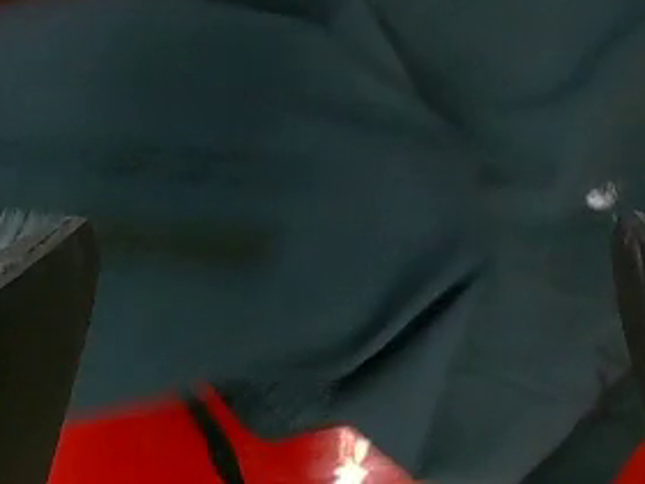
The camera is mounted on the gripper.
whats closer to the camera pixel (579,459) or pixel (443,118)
pixel (443,118)

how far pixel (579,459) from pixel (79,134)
22 cm

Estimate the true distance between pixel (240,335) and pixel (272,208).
5 cm

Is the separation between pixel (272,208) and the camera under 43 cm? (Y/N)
Y

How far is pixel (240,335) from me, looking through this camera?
32 cm

